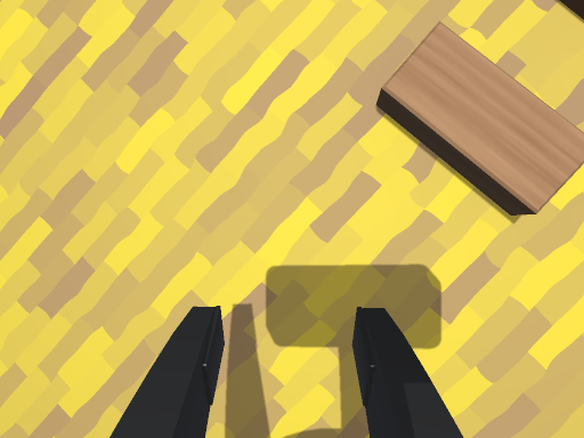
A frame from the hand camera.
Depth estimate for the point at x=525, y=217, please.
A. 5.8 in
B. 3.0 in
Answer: A
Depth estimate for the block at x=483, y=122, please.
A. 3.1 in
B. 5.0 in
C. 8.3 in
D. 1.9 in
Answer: B
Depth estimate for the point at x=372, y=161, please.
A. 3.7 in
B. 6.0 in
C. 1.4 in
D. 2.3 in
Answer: B
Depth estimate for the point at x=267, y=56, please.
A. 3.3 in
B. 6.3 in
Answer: B
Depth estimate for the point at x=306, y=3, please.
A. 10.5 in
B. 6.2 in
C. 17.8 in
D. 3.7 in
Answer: B
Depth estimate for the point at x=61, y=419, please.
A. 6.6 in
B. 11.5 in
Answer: A
